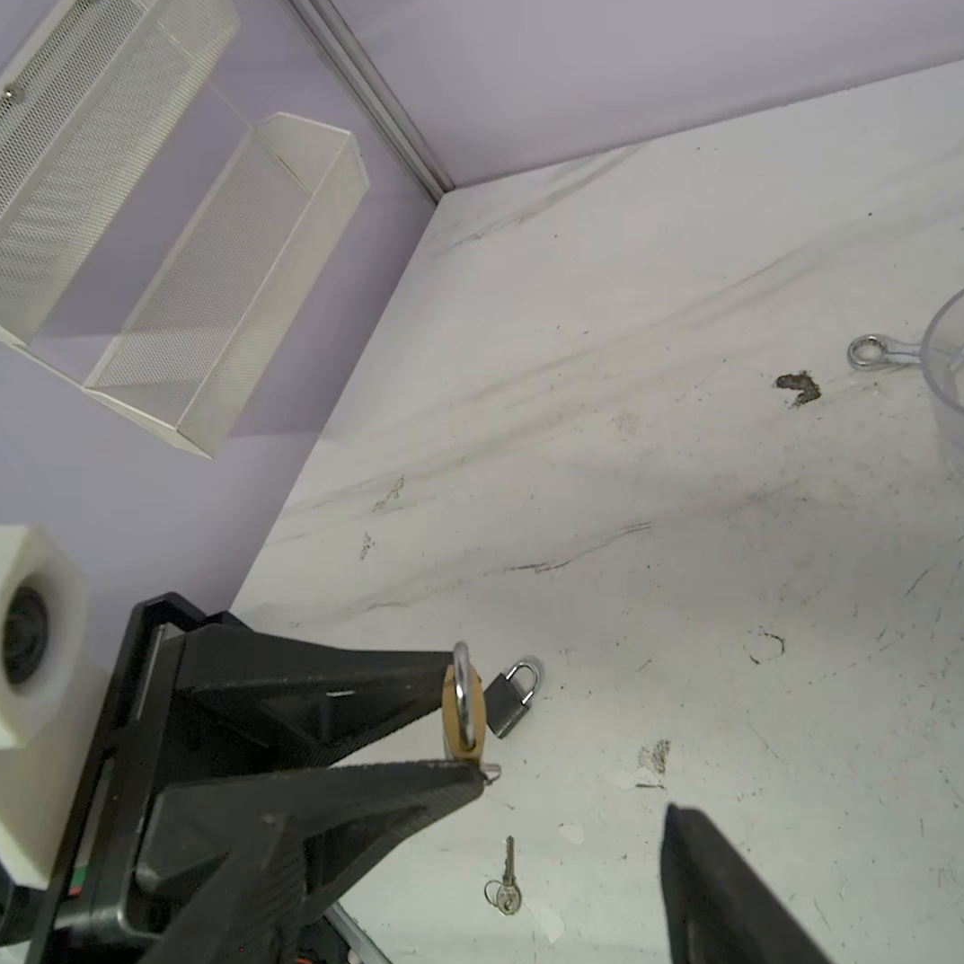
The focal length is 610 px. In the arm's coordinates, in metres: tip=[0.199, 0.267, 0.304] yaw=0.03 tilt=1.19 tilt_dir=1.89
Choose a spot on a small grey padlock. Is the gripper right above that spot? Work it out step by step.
Small grey padlock: pixel (513, 693)
Going straight down, the gripper lands at: (822, 919)
Error right in the image ≈ -0.156 m
Error up in the image ≈ 0.130 m
Image right, in the arm's axes = (cos(yaw), sin(yaw)) = (cos(0.03), sin(0.03)) = (1.000, 0.030)
Image up, in the arm's axes = (-sin(yaw), cos(yaw)) = (-0.030, 1.000)
Move = error right × image right + error up × image up = -0.156 × (1.000, 0.030) + 0.130 × (-0.030, 1.000) = (-0.160, 0.125) m
Target = tip + move = (0.199, 0.267) + (-0.160, 0.125) = (0.039, 0.392) m
Distance to move = √((-0.160)² + 0.125²) = 0.203 m
Lined up (within 0.02 m)? 0.203 ≥ 0.02, so no
